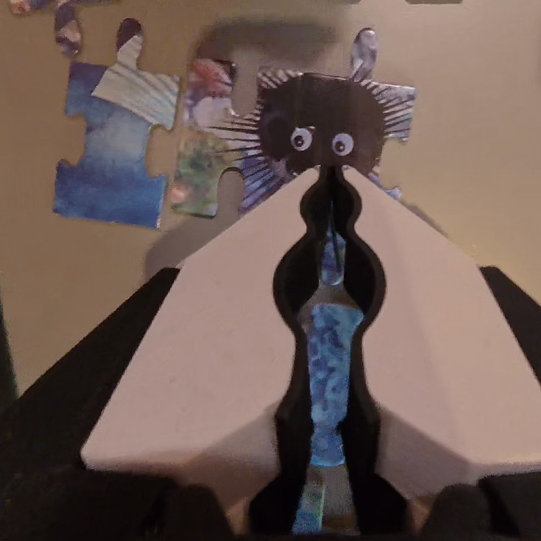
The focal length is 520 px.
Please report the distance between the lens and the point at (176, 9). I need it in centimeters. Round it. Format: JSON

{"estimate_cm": 15}

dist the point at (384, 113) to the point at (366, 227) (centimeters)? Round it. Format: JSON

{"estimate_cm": 6}

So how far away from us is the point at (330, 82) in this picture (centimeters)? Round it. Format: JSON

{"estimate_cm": 15}

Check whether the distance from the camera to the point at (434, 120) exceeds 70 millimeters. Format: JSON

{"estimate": true}

